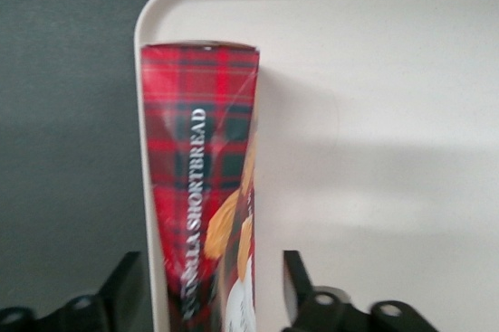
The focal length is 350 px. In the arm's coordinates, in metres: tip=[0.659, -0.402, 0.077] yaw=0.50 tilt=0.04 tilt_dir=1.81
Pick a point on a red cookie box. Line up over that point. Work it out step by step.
Red cookie box: pixel (201, 191)
Spot straight below the gripper: (209, 262)
Error right in the image ≈ 0.001 m
Error up in the image ≈ 0.045 m
Image right, in the arm's axes = (cos(yaw), sin(yaw)) = (cos(0.50), sin(0.50)) = (0.878, 0.479)
Image up, in the arm's axes = (-sin(yaw), cos(yaw)) = (-0.479, 0.878)
Move = error right × image right + error up × image up = 0.001 × (0.878, 0.479) + 0.045 × (-0.479, 0.878) = (-0.021, 0.040) m
Target = tip + move = (0.659, -0.402) + (-0.021, 0.040) = (0.638, -0.362) m
Length of the move = √((-0.021)² + 0.040²) = 0.045 m
Lined up already (within 0.02 m)? 0.045 ≥ 0.02, so no
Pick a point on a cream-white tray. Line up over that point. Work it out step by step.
Cream-white tray: pixel (396, 109)
Spot straight below the gripper: (209, 262)
Error right in the image ≈ 0.115 m
Error up in the image ≈ 0.069 m
Image right, in the arm's axes = (cos(yaw), sin(yaw)) = (cos(0.50), sin(0.50)) = (0.878, 0.479)
Image up, in the arm's axes = (-sin(yaw), cos(yaw)) = (-0.479, 0.878)
Move = error right × image right + error up × image up = 0.115 × (0.878, 0.479) + 0.069 × (-0.479, 0.878) = (0.068, 0.116) m
Target = tip + move = (0.659, -0.402) + (0.068, 0.116) = (0.727, -0.286) m
Length of the move = √(0.068² + 0.116²) = 0.134 m
Lined up already (within 0.02 m)? 0.134 ≥ 0.02, so no
